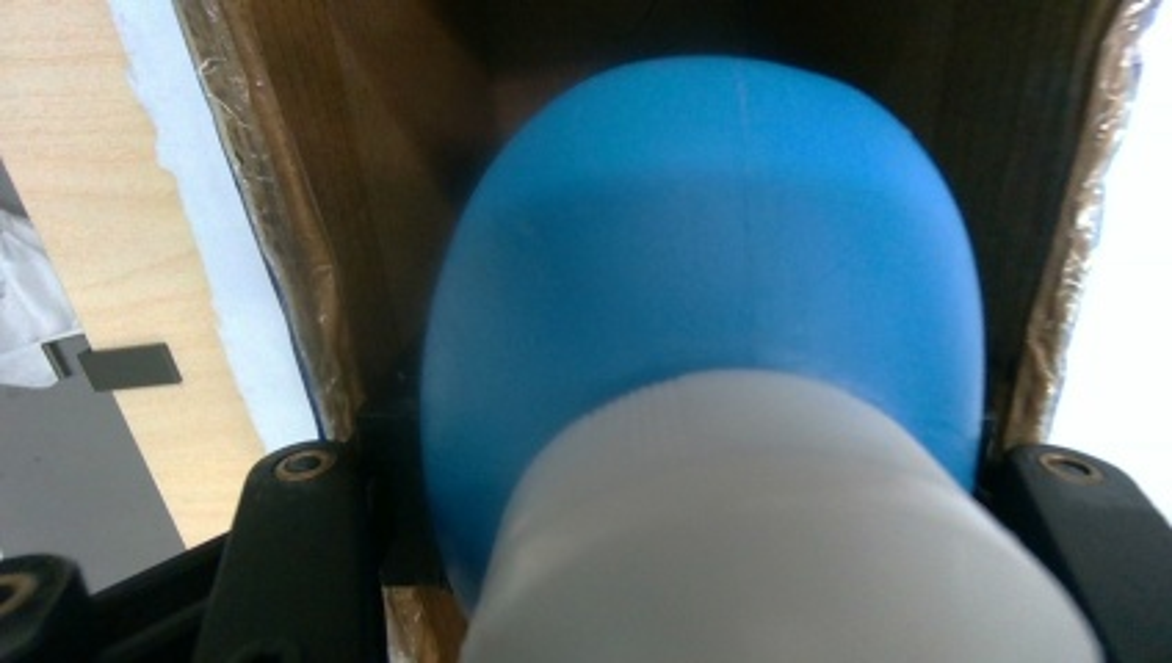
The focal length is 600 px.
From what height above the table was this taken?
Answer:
23.7 cm
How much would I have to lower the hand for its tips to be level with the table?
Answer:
13.6 cm
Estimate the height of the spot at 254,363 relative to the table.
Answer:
1.6 cm
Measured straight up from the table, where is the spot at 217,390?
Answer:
0.0 cm
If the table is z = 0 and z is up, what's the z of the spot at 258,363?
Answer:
1.6 cm
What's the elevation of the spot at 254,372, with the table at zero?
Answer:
1.5 cm
